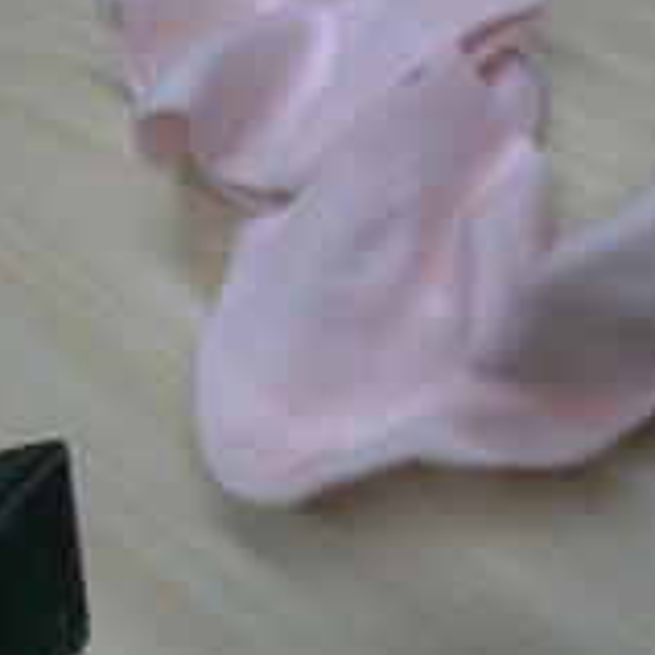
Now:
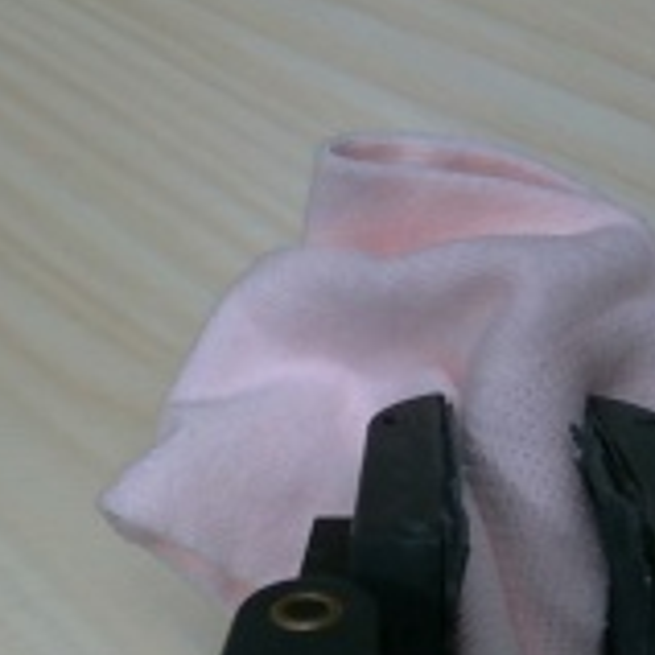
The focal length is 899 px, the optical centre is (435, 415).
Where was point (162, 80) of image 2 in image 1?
out of view
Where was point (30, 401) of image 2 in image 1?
out of view
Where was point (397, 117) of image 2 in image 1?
out of view
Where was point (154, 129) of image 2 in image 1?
out of view
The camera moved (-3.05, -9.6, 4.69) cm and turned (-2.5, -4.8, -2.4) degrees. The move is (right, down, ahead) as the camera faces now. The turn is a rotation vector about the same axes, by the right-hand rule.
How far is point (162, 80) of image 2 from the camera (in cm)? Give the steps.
Same point in image 1: out of view, so can't triangulate
Estimated depth ~ 19.3 cm
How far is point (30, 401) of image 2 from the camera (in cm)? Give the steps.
Same point in image 1: out of view, so can't triangulate
Estimated depth ~ 17.2 cm
